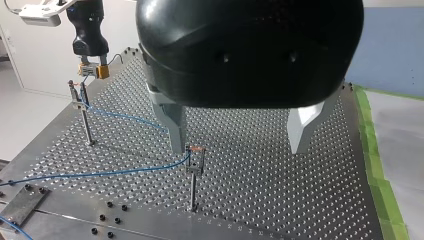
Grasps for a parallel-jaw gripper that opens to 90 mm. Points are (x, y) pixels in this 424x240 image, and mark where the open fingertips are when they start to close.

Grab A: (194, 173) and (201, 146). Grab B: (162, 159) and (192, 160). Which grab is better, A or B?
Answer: A

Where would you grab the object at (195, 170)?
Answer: [[180, 158], [210, 160]]

